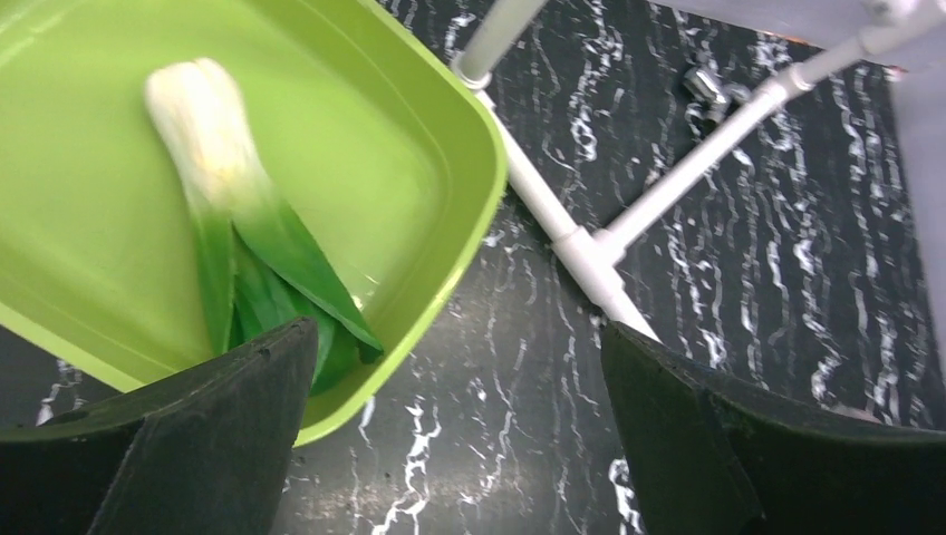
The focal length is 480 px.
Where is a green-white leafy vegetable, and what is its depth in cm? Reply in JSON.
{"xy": [270, 283], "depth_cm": 27.4}
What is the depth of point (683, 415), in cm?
9.4
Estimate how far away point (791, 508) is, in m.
0.064
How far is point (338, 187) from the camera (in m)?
0.377
